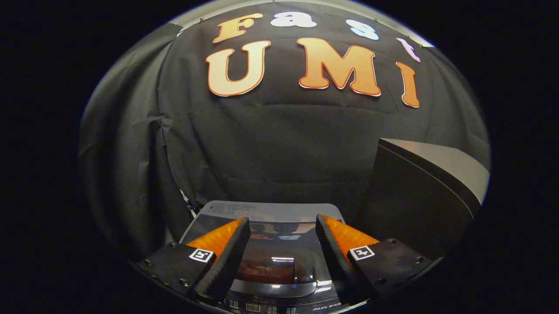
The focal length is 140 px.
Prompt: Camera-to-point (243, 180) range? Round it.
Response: 25 inches

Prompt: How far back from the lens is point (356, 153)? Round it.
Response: 22 inches

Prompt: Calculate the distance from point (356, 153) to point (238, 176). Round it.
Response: 21 inches

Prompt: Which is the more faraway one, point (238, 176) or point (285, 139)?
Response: point (238, 176)

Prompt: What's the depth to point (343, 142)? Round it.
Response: 21 inches

